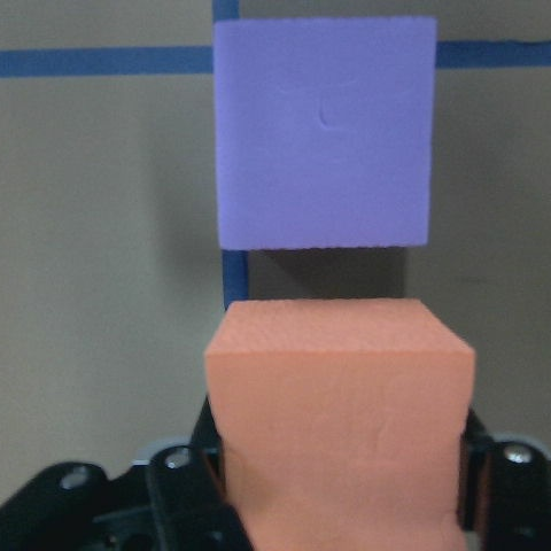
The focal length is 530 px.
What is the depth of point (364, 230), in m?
0.139
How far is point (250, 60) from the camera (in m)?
0.134
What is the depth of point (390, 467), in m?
0.124
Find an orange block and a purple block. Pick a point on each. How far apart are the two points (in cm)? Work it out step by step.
Orange block: pixel (342, 396), depth ≈ 12.1 cm
Purple block: pixel (324, 100), depth ≈ 13.6 cm
Offset in the image plane ≈ 7.2 cm
Depth offset = 13.6 - 12.1 = 1.5 cm
Straight-line distance = sqrt(offset in the image plane^2 + depth offset^2) = sqrt(7.2^2 + 1.5^2) = 7.4 cm
